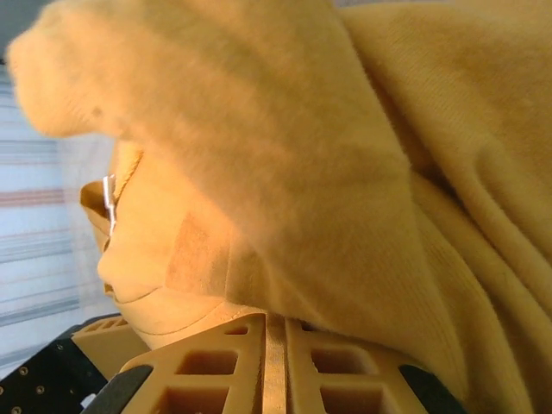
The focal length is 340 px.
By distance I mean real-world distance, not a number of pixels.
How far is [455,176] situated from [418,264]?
0.02 meters

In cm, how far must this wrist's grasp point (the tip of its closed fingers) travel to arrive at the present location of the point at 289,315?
1.4

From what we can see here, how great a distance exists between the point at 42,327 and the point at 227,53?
2.523ft

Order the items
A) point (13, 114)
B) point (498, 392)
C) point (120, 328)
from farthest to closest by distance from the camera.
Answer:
point (13, 114) > point (120, 328) > point (498, 392)

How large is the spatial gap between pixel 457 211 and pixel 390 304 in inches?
1.16

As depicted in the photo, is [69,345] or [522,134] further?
[69,345]

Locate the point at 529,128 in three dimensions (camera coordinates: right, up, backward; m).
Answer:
(0.058, 0.017, -0.077)

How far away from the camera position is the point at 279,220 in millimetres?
80

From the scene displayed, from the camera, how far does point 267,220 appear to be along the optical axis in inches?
3.19

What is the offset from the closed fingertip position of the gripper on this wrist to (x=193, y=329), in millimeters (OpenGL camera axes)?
(-28, -8, -21)

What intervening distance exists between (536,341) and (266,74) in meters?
0.08

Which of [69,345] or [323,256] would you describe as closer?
[323,256]

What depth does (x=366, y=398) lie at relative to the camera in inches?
2.34

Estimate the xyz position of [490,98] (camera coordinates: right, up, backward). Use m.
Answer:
(0.051, 0.025, -0.079)

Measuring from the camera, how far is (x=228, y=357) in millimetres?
71

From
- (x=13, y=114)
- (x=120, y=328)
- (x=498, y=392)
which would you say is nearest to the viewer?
(x=498, y=392)

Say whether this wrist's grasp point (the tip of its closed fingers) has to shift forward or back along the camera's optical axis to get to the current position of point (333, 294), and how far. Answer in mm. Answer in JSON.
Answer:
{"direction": "back", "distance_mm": 18}

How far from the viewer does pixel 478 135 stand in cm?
7.8

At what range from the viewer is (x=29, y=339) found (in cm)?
63.9

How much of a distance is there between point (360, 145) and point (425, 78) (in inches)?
0.98

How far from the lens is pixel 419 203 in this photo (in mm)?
82

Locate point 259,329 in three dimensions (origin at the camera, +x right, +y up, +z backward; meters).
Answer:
(-0.003, -0.029, -0.079)

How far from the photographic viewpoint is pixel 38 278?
66.5 cm

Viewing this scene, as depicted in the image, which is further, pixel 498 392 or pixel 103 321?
pixel 103 321

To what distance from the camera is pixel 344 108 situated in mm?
79

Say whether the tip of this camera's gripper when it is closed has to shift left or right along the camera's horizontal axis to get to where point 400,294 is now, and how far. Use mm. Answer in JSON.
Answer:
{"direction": "right", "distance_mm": 26}
